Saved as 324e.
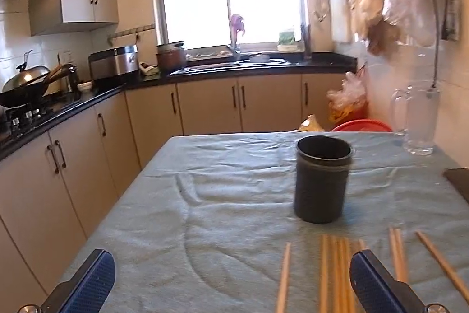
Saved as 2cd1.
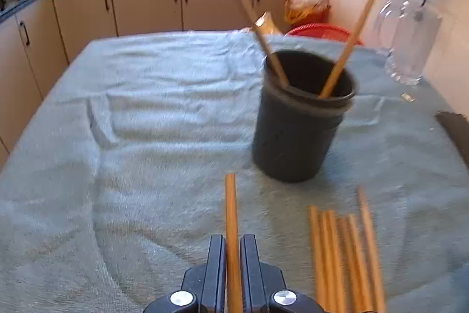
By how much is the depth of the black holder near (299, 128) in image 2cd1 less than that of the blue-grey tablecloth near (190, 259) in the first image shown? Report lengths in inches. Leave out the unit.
4.6

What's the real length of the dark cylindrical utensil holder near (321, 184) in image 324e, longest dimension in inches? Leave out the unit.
5.0

